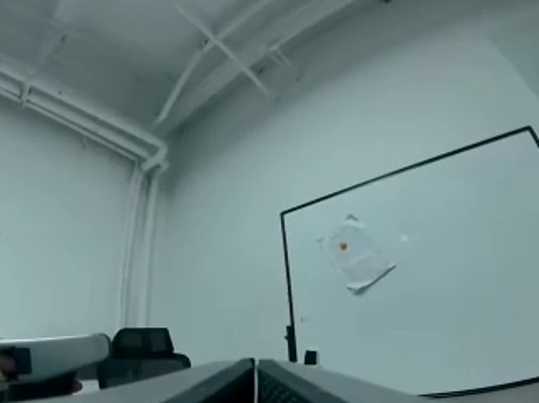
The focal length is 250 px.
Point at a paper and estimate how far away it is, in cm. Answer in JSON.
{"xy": [350, 249], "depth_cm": 105.6}
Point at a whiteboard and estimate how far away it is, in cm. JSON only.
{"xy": [484, 301], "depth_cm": 69.5}
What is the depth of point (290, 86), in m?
2.06
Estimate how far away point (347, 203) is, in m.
1.12
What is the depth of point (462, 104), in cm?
114.5
